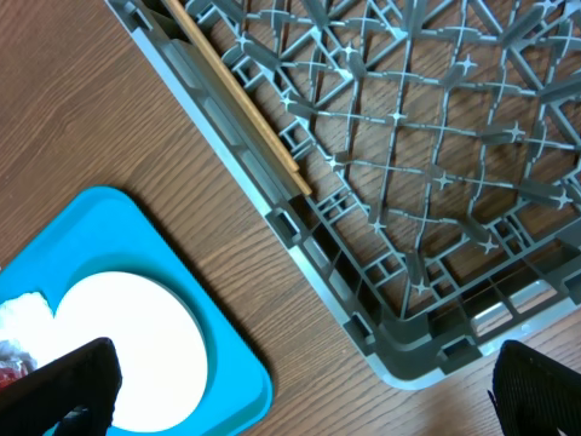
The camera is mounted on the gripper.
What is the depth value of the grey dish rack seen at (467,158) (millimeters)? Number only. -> 329
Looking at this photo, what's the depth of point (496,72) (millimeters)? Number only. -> 309
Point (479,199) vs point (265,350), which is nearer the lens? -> point (479,199)
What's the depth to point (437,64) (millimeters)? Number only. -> 319
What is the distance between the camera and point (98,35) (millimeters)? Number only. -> 396
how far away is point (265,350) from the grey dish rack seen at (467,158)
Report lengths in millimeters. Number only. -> 274
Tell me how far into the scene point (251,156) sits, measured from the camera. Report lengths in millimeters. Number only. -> 302
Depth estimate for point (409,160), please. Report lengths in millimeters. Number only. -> 342
